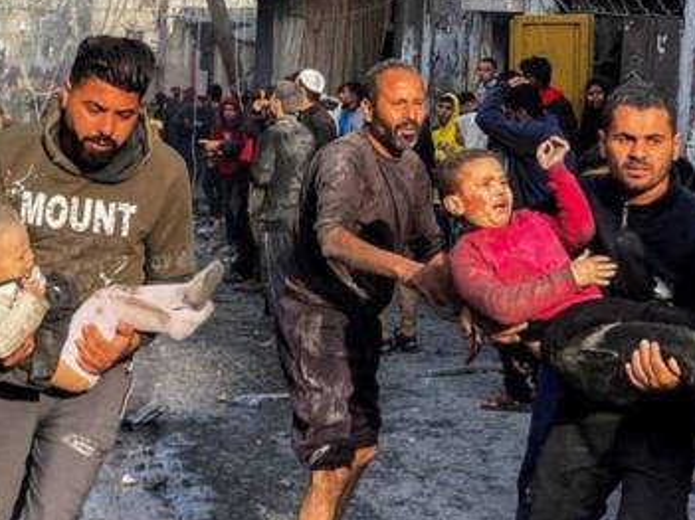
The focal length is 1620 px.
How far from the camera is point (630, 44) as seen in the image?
623 inches

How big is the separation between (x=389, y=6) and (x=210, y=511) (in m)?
17.0

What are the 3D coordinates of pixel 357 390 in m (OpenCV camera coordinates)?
(0.03, 0.45, 5.62)

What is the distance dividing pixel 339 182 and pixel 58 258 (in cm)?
108

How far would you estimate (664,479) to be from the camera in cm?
485

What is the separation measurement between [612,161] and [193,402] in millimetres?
5376

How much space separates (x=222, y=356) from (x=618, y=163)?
7038mm

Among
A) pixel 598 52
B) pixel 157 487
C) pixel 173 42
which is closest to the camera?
pixel 157 487

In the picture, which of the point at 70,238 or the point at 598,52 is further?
the point at 598,52

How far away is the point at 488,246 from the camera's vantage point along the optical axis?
4.74 metres

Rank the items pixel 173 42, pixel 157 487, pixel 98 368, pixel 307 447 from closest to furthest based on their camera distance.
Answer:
pixel 98 368 < pixel 307 447 < pixel 157 487 < pixel 173 42

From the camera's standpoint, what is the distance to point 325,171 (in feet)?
17.9

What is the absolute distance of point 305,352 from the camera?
5552mm

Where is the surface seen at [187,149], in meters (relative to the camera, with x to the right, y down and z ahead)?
(-2.63, -1.82, 26.58)

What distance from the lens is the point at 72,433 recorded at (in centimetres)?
460

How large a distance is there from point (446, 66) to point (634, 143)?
16123 millimetres

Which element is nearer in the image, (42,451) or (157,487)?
(42,451)

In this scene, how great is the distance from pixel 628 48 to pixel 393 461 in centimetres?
858

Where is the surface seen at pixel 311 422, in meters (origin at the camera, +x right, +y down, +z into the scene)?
(-0.12, 0.55, 5.53)

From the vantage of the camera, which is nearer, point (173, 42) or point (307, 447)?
point (307, 447)

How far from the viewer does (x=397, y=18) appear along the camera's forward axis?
23.1 metres

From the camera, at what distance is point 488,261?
15.5 ft

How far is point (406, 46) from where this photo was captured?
880 inches
